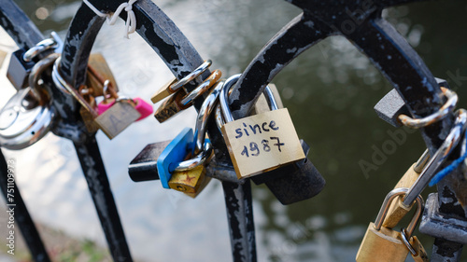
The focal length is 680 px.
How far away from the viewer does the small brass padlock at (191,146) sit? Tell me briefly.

The depth is 46.6 cm.

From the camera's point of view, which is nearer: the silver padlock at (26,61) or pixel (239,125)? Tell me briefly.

It looks like pixel (239,125) is nearer.

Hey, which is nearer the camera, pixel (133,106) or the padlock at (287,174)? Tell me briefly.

I'd say the padlock at (287,174).

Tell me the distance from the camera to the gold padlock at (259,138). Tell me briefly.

Somewhere near 40.4 cm.

